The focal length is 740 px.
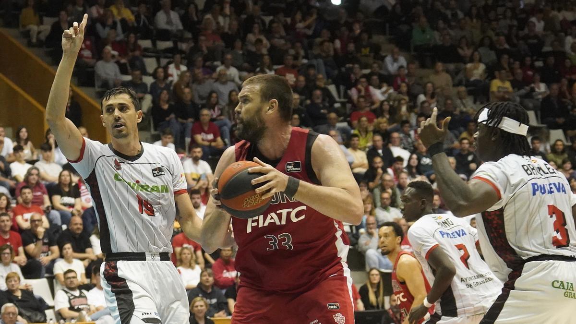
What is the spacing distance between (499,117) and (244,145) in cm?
182

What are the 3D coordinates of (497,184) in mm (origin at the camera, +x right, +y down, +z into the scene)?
(1392, 150, 4922)

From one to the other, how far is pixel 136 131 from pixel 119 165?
32 cm

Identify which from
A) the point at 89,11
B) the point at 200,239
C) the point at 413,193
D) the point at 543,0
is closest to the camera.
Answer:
the point at 200,239

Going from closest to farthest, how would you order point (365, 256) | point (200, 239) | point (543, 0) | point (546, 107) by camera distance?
point (200, 239) → point (365, 256) → point (546, 107) → point (543, 0)

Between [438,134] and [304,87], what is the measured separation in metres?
13.8

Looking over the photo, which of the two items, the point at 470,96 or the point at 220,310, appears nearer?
the point at 220,310

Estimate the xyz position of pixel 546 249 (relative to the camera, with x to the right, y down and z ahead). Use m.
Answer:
(1.75, 0.59, 5.00)

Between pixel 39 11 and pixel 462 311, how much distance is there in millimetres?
14131

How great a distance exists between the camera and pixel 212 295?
12164mm

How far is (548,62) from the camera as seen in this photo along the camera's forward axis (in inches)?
896

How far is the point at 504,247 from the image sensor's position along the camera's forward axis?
5109 mm

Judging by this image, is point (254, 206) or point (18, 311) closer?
point (254, 206)

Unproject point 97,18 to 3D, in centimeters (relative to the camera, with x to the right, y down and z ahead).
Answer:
(-446, -338, 1734)

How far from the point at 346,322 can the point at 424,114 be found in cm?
1462

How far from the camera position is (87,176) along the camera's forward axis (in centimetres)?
575

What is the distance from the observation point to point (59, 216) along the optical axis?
1266 cm

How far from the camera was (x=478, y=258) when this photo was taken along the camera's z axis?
723 centimetres

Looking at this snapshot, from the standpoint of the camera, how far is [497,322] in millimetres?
4914

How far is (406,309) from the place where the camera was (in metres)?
7.73

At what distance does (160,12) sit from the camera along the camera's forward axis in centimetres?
1861

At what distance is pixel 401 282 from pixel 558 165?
12.1 m

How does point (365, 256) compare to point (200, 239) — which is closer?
point (200, 239)
